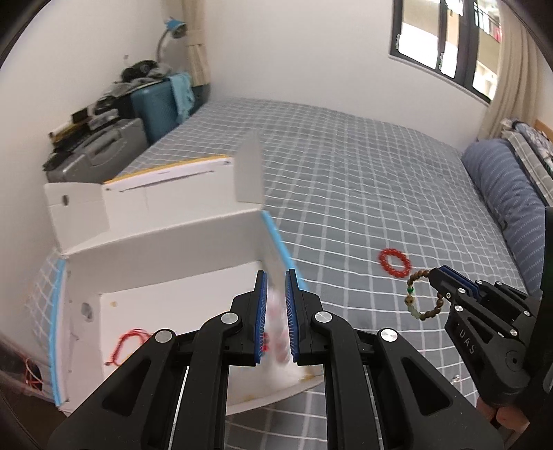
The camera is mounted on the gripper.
> So how far away from us is the open white cardboard box at column 166, row 249 in this picture in centimetres? A rough figure will do.
28 centimetres.
> Say the depth of point column 247, row 298. (Unit: centimetres) A rough figure will do.
9 centimetres.
> which is nearer, point column 376, row 324 or point column 414, row 236
Point column 376, row 324.
> Range to point column 120, row 253 in centimetres? A rough figure will do.
25 centimetres.
> Tell me if point column 275, row 195 is farther away than point column 185, row 329.
Yes.
> What's the z-distance of point column 413, row 165 from the camera in centimetres? A rough figure will do.
73 centimetres.
> How far from point column 275, row 195 is the open white cardboard box at column 166, row 249 in centimetres? A rough figure will do.
32 centimetres.
> What's the spatial distance between point column 413, row 165 and point column 376, row 324 in centimetres? A rough figure will do.
73 centimetres.
